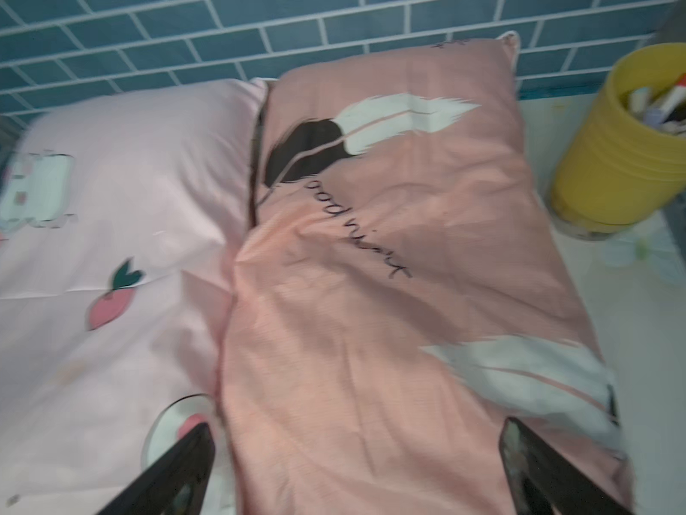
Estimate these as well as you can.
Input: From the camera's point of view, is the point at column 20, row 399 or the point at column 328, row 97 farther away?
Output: The point at column 328, row 97.
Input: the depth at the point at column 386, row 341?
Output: Roughly 9.7 inches.
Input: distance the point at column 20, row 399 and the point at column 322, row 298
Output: Roughly 11.5 inches.
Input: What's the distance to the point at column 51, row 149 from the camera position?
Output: Roughly 15.3 inches.
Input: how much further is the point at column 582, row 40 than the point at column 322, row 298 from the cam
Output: Roughly 6.1 inches.
